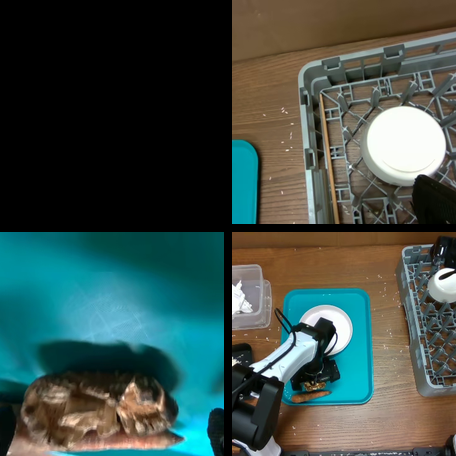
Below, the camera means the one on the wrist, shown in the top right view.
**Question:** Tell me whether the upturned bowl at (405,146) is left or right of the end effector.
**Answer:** Right for the upturned bowl at (405,146).

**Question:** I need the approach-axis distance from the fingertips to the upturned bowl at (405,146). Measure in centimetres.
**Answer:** About 14.9 cm, forward only.

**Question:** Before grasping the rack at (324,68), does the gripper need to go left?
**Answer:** No

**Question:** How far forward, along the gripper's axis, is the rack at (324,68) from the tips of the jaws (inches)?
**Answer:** The rack at (324,68) is 10.3 in ahead.

